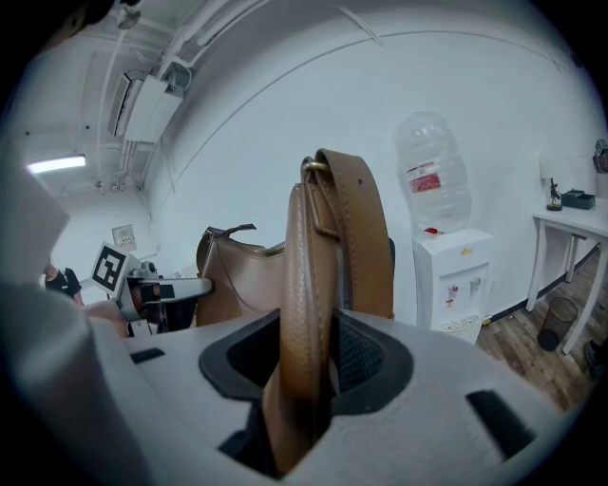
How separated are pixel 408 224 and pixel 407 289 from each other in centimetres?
39.6

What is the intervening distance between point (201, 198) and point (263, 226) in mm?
849

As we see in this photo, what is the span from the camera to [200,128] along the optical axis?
1.082 metres

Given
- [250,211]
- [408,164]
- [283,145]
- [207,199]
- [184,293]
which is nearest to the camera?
[184,293]

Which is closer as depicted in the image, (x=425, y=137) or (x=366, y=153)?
(x=425, y=137)

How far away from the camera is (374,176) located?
68.8cm

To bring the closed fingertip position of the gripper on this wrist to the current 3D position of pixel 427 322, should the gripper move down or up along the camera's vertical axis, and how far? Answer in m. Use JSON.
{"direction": "down", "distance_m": 0.360}

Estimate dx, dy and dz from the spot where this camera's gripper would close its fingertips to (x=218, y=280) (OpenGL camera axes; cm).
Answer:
(-12.3, -0.7, -8.1)

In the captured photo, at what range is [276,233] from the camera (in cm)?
98.5

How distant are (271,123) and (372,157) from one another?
0.718 meters

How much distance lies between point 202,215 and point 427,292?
1.856m

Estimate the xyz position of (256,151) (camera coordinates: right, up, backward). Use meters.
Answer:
(-0.363, 0.641, -0.912)

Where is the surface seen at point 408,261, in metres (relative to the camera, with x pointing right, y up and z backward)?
(0.582, -0.124, -0.717)

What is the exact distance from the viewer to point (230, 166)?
1025 millimetres

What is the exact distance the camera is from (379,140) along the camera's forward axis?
629 millimetres

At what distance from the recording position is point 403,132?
436 millimetres

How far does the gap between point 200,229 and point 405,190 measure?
180.5 cm

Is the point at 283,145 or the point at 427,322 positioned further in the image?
the point at 283,145

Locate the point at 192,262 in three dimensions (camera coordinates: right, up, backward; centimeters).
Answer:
(-150.1, -29.9, -159.4)

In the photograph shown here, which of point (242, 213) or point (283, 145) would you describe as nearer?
point (283, 145)

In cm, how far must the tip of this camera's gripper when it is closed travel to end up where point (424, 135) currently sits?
68.6

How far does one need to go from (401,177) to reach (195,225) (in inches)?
75.11

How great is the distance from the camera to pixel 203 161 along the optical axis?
1141 millimetres

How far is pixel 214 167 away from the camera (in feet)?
3.605

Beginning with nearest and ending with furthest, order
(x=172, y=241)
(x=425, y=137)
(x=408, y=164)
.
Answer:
(x=425, y=137) < (x=408, y=164) < (x=172, y=241)

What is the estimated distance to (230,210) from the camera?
1.114 m

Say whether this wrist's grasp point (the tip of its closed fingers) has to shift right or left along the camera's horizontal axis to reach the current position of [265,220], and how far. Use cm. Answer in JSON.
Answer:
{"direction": "left", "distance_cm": 28.4}
